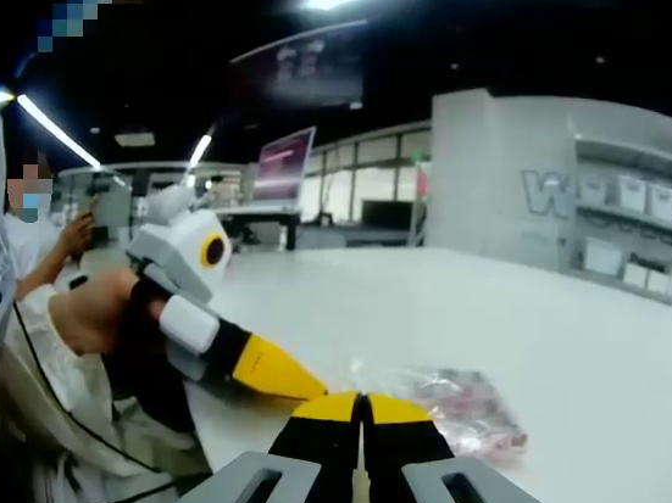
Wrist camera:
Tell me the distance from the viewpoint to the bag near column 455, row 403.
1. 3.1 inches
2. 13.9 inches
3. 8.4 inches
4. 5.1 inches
4
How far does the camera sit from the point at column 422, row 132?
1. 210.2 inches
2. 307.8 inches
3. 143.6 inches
3
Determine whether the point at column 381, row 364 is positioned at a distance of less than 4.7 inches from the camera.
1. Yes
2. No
2
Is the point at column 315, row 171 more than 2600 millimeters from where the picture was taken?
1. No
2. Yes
2
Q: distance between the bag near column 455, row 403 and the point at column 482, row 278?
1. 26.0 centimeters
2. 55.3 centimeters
2
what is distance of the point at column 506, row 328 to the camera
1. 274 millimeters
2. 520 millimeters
1
